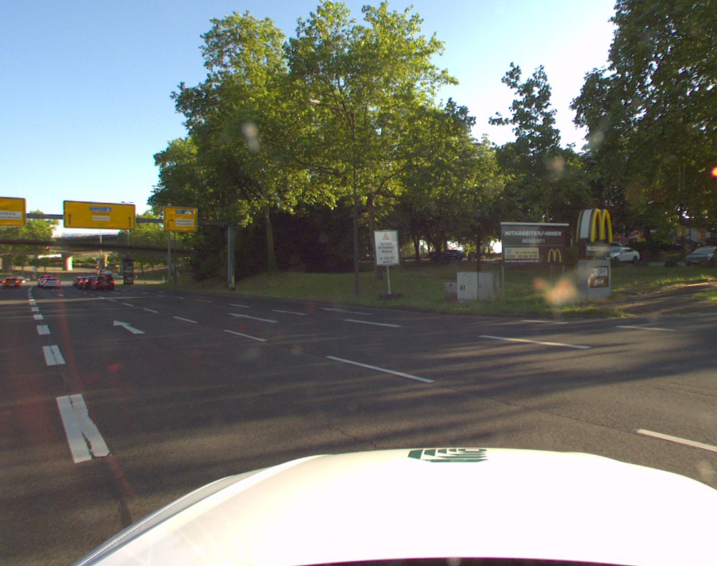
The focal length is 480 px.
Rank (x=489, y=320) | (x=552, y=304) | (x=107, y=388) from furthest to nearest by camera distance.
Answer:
(x=552, y=304) > (x=489, y=320) > (x=107, y=388)

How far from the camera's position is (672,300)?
49.4 ft

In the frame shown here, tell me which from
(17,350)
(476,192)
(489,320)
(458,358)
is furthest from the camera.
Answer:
(476,192)

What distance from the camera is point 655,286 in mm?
19267

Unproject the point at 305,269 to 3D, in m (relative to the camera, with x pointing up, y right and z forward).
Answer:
(1.32, -4.63, 47.38)

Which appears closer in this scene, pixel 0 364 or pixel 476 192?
pixel 0 364

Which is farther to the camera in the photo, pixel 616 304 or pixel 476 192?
pixel 476 192

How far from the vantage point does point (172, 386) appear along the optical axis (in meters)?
7.41

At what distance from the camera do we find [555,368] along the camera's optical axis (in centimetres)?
688

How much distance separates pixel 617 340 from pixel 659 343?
2.69 feet

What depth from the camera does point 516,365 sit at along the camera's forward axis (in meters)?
7.27

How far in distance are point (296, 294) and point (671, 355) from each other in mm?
25042

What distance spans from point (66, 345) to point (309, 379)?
7.79m

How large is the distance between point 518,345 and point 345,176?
23994 mm

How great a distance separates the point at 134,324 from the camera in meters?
17.0

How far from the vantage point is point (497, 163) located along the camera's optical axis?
19.2m

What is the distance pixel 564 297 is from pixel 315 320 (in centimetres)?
893

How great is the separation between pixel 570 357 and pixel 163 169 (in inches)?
2437

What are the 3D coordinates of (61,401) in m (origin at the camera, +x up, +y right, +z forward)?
(-1.47, -3.66, 6.93)

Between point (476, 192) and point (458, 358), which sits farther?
point (476, 192)

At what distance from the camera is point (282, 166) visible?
2824cm

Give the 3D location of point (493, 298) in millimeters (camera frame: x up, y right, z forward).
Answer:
(-570, 5123, 17464)

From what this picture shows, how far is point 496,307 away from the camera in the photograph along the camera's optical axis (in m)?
15.9
